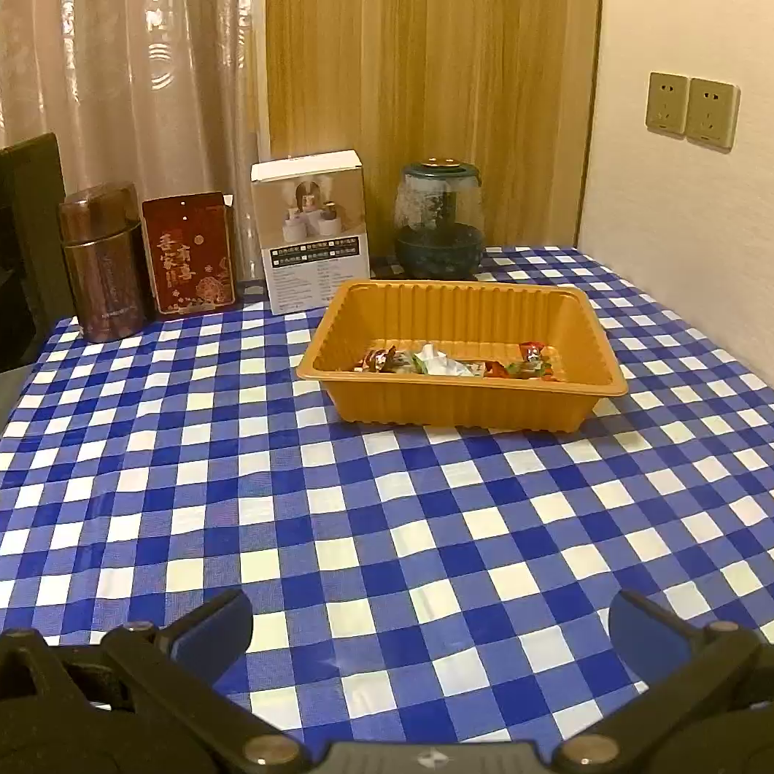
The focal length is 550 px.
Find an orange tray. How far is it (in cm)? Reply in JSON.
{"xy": [472, 321], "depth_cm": 59.8}
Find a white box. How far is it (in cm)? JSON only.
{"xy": [309, 202], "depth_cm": 58.8}
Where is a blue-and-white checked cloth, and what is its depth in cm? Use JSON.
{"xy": [431, 581], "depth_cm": 36.0}
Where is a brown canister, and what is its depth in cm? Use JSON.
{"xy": [99, 219], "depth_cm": 53.1}
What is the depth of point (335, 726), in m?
0.28
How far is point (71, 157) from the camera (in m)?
1.13
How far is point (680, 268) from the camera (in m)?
0.67
